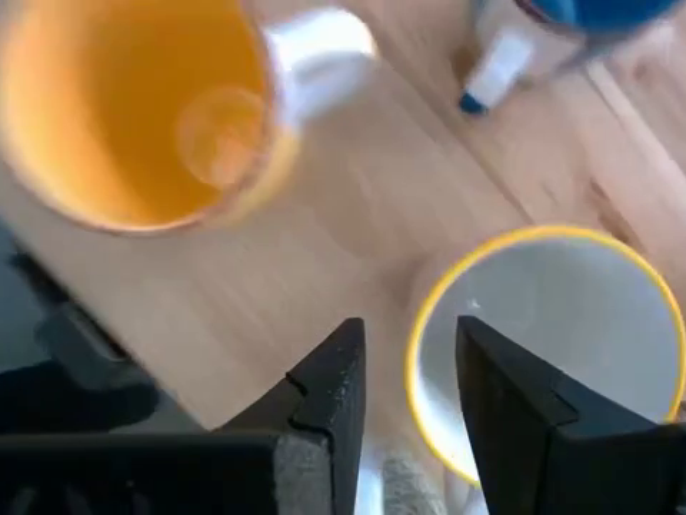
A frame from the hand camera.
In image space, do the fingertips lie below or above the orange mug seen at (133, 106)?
below

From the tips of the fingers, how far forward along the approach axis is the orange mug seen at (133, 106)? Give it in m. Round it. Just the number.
0.11

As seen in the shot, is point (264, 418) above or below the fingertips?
below

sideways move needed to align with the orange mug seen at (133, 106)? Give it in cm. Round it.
11 left

